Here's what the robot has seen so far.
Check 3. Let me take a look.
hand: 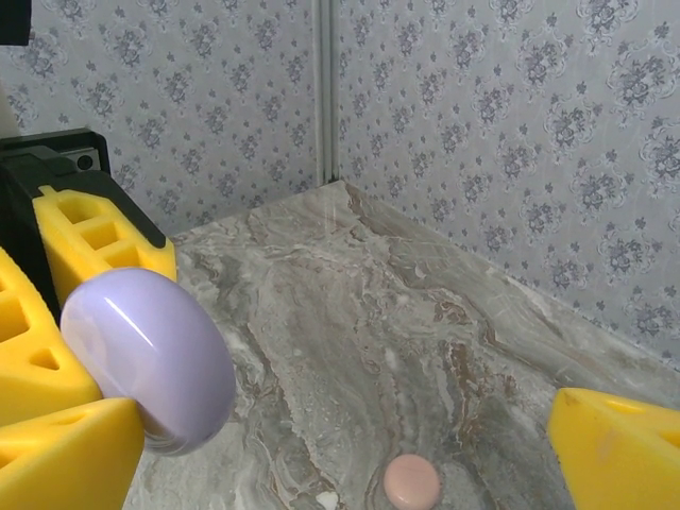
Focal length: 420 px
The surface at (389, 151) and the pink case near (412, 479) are 22.9 inches apart.
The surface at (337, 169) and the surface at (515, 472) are 27.9 inches apart.
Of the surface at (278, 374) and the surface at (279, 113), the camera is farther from the surface at (279, 113).
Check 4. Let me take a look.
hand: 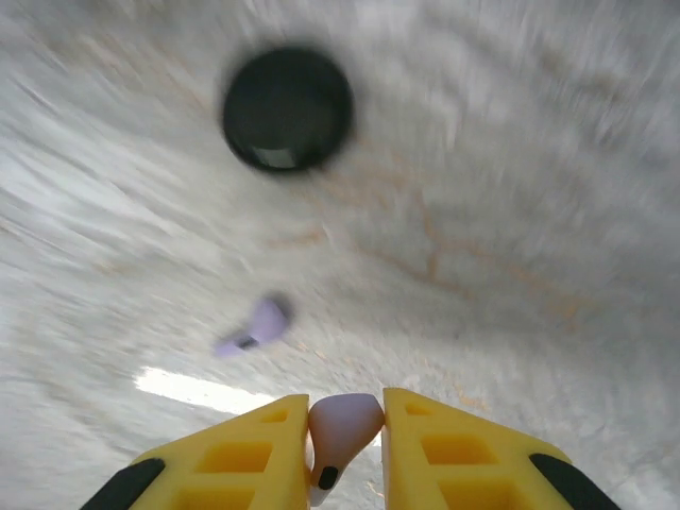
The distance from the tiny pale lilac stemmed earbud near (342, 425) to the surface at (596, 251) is 4.7 inches.
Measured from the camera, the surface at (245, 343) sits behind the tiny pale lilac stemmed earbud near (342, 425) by 2.8 inches.
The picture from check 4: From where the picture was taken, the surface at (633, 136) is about 5.7 inches away.
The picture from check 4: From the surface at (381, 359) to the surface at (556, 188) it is 3.5 inches.
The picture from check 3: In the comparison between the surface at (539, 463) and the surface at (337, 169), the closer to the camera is the surface at (539, 463).
